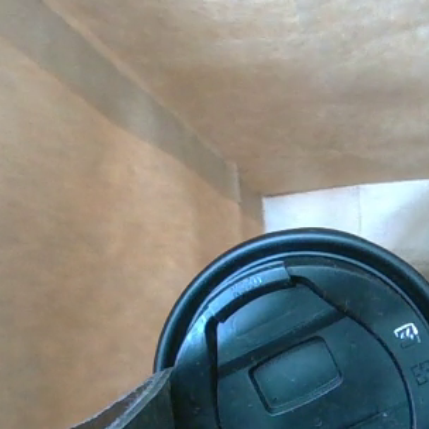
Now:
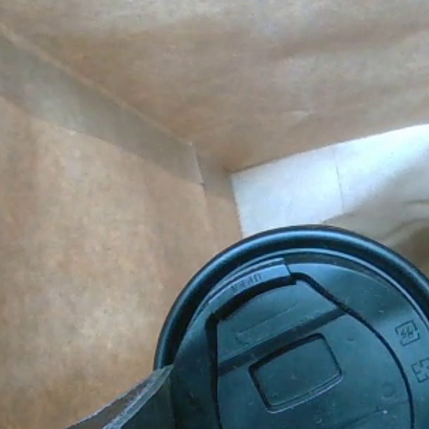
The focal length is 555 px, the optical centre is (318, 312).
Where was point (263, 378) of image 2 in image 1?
moved
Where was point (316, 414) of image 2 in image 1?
moved
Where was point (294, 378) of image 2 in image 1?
moved
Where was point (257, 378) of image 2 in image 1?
moved
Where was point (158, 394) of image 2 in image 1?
on the gripper
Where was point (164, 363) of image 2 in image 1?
on the gripper
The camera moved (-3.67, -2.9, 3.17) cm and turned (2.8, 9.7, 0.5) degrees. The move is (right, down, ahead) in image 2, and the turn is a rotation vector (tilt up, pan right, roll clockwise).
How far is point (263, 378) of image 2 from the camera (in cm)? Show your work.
Same point in image 1: it moved, so can't triangulate
Estimated depth ≈ 14.3 cm
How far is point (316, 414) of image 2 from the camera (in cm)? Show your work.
Same point in image 1: it moved, so can't triangulate
Estimated depth ≈ 14.1 cm
